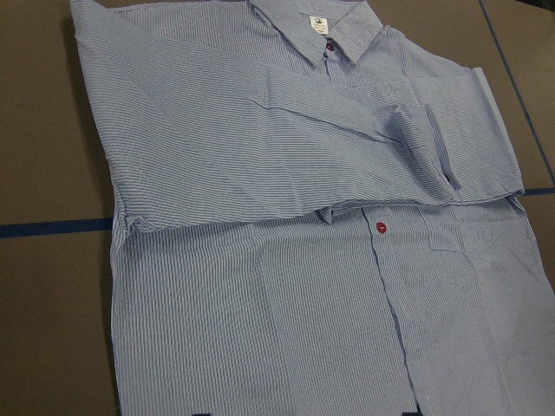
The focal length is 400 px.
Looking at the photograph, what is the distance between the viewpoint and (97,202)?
32.8cm

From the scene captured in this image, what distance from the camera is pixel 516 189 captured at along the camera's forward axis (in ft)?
1.786

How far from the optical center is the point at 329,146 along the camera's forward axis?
1.449 ft

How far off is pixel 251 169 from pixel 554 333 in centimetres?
44.5

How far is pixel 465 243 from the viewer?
0.499 metres

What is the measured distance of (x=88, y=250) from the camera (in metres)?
0.312

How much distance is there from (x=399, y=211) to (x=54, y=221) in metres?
0.350

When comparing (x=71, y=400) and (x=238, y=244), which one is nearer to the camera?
(x=71, y=400)

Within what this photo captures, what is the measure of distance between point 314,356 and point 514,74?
2.051ft

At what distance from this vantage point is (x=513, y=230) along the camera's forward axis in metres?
0.549

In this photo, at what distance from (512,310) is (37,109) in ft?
1.811

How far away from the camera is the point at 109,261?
0.316 meters

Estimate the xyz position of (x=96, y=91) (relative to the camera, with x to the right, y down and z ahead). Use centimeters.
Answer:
(-15.9, -10.4, 35.3)

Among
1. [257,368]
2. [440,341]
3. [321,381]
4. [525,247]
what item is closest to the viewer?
[257,368]

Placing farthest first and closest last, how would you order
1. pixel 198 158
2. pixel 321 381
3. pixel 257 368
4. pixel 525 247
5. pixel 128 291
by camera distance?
1. pixel 525 247
2. pixel 198 158
3. pixel 321 381
4. pixel 257 368
5. pixel 128 291

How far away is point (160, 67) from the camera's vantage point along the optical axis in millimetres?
396

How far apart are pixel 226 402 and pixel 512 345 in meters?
0.354

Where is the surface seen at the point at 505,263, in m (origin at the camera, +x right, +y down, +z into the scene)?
(0.292, 0.068, 0.518)

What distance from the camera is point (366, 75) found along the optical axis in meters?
0.522

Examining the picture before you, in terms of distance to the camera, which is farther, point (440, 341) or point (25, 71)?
point (440, 341)

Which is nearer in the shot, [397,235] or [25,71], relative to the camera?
[25,71]

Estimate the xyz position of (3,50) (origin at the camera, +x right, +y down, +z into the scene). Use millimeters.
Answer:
(-229, -134, 335)

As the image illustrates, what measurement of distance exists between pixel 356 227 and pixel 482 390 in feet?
0.730
